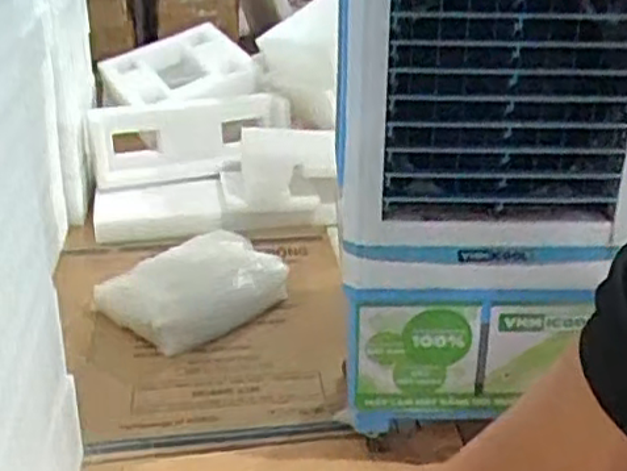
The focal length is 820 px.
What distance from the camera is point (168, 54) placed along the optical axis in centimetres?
247.6

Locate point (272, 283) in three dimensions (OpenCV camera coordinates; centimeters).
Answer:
(-9.4, 11.0, 189.1)

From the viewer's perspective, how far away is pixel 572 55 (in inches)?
44.46

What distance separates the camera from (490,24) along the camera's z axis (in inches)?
42.93

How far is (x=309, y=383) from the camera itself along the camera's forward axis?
164.6cm

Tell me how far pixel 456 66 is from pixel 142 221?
1.34 metres

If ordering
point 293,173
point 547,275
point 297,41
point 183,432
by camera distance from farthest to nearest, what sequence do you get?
point 297,41, point 293,173, point 183,432, point 547,275

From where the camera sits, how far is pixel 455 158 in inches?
46.12

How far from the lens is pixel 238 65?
2.47m

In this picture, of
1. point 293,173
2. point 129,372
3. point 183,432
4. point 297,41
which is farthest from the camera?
point 297,41

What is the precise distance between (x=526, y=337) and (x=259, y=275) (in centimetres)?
74.1

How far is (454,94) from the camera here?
1133 millimetres

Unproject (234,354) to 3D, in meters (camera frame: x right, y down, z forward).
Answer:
(-0.164, 0.248, 1.718)

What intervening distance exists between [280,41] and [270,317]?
33.77 inches

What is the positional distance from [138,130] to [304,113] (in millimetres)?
501

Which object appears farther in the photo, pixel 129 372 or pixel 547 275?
pixel 129 372

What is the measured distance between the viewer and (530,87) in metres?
1.14

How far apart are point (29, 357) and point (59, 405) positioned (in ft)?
0.31

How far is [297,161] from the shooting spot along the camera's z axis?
2104 millimetres

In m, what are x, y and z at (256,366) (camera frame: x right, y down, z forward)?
(-0.115, 0.268, 1.683)

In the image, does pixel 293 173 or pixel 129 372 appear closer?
pixel 129 372

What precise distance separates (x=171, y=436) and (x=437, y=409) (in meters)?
0.49
